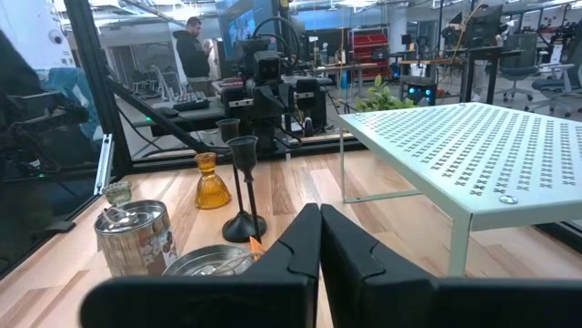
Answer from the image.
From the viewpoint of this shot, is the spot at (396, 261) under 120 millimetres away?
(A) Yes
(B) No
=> A
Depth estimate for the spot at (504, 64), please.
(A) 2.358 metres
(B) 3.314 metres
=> B
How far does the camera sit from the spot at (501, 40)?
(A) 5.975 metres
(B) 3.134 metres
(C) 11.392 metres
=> B
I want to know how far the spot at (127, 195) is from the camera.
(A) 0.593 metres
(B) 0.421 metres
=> B
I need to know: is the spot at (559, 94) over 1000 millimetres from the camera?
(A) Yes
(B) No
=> A
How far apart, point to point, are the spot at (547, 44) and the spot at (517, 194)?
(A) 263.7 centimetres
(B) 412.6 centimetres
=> B
